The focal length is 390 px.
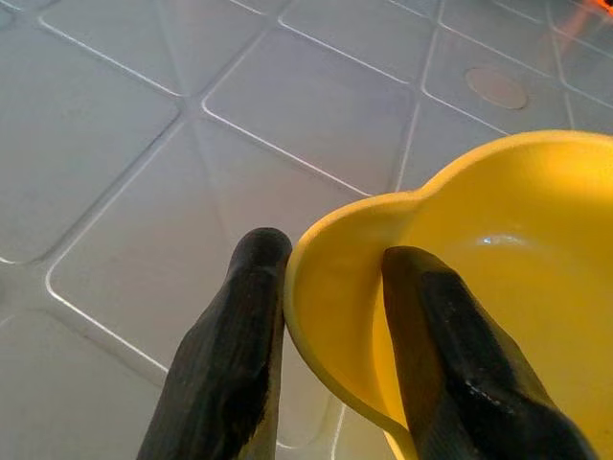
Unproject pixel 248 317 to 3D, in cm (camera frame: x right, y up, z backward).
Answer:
(-1.0, -1.5, -6.5)

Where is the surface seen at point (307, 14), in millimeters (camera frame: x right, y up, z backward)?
(-1, 146, -265)

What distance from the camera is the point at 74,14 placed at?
214mm

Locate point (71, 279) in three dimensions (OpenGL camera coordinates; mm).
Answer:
(-78, -16, -127)

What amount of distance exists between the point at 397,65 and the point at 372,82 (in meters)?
0.03

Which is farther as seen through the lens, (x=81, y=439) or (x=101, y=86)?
(x=101, y=86)

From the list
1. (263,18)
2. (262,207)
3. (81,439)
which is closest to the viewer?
(81,439)

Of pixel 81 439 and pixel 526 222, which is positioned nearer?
pixel 81 439

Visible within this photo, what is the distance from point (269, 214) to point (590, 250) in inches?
4.40

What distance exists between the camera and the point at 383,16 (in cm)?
28.5

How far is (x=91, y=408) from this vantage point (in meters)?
0.11

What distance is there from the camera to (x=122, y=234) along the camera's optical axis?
140mm

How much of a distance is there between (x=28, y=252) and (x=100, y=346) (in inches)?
1.72

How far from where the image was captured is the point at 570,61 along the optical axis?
0.31 meters

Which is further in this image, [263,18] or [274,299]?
[263,18]

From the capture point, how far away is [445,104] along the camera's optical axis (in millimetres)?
232

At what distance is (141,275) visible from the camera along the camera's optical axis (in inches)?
5.19

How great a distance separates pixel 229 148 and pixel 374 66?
0.12m

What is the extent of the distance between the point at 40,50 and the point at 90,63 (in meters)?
0.03

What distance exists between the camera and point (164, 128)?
0.18m

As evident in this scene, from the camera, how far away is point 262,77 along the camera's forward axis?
0.699ft

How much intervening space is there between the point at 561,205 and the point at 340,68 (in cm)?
15.8

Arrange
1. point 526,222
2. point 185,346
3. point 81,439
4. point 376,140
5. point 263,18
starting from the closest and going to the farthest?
1. point 185,346
2. point 81,439
3. point 526,222
4. point 376,140
5. point 263,18
